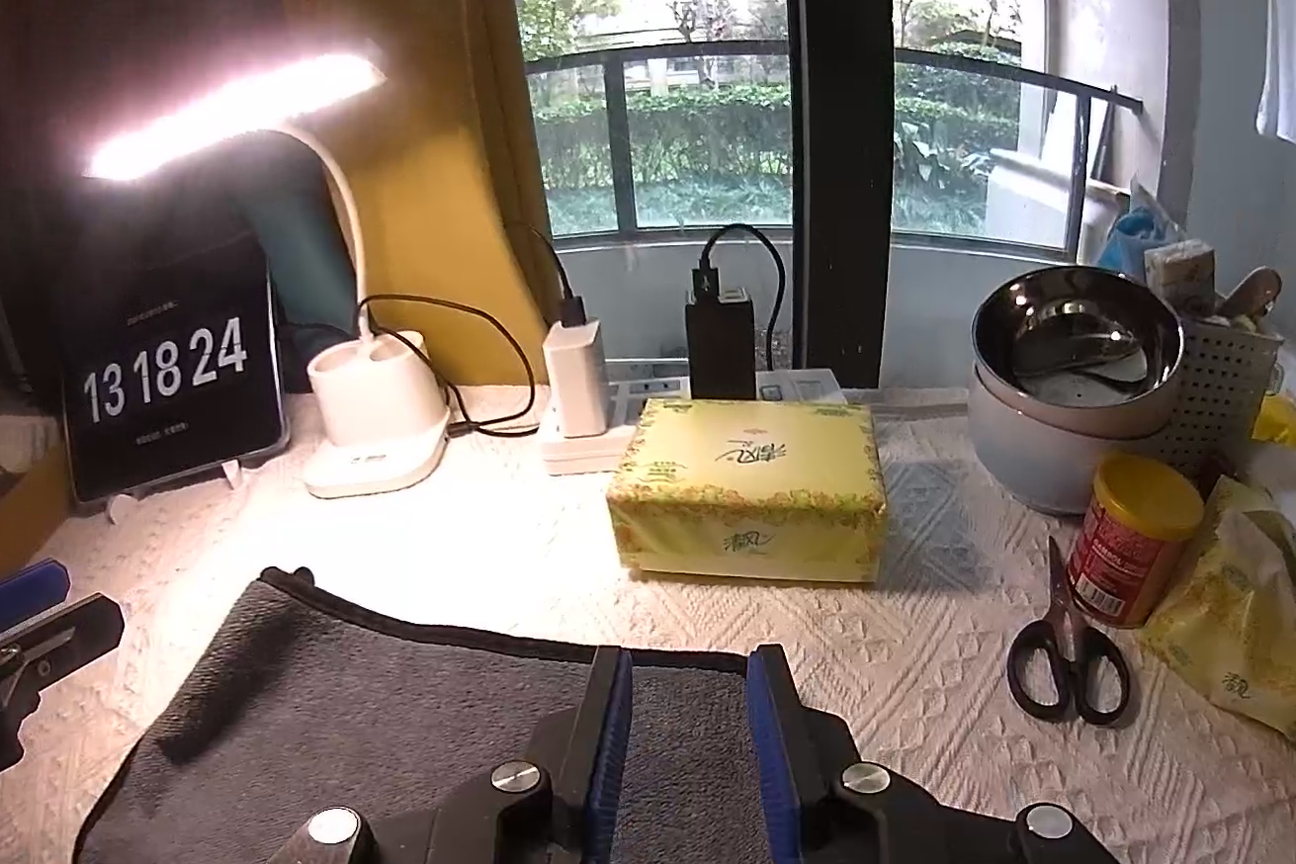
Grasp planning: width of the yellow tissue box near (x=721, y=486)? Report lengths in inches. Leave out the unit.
4.7
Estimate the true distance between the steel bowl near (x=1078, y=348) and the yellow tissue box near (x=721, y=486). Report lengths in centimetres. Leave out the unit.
21.5
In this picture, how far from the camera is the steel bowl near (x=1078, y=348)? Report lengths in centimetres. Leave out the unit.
27.7
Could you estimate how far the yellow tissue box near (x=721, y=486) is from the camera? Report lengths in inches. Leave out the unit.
10.2
